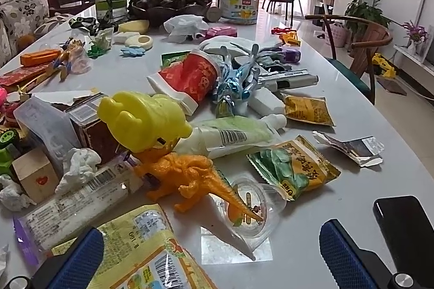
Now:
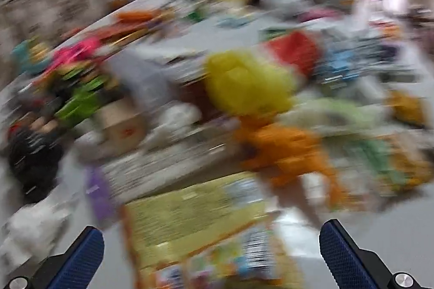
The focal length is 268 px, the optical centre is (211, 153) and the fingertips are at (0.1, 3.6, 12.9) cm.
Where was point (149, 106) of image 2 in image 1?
[57, 153]
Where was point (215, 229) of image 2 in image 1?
[130, 260]
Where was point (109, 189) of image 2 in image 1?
[34, 237]
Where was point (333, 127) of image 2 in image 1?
[230, 146]
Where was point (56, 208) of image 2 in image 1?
out of view
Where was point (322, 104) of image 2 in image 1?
[219, 124]
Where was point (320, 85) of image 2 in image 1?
[218, 105]
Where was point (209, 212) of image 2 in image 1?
[123, 246]
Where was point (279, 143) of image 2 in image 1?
[178, 170]
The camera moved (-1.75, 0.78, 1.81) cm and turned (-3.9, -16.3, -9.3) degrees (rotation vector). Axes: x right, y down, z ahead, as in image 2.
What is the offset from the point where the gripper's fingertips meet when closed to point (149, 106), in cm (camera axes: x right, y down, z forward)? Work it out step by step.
Same point in image 1: (57, 153)
Lens distortion: too large to triangulate
Depth ≈ 23.1 cm
Right of the camera ≈ -5.5 cm
Down from the camera ≈ -4.2 cm
From the fingertips = (right, down, depth) - fingertips = (-5.5, -4.2, 23.1) - (0.1, 3.6, 12.9) = (-5.6, -7.8, 10.2) cm
Between the fingers? no
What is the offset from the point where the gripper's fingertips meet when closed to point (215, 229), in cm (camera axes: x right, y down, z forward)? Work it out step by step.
Same point in image 1: (130, 260)
Lens distortion: too large to triangulate
Depth ≈ 15.6 cm
Right of the camera ≈ 0.3 cm
Down from the camera ≈ 4.6 cm
From the fingertips = (right, down, depth) - fingertips = (0.3, 4.6, 15.6) - (0.1, 3.6, 12.9) = (0.2, 1.0, 2.7) cm
Between the fingers? no
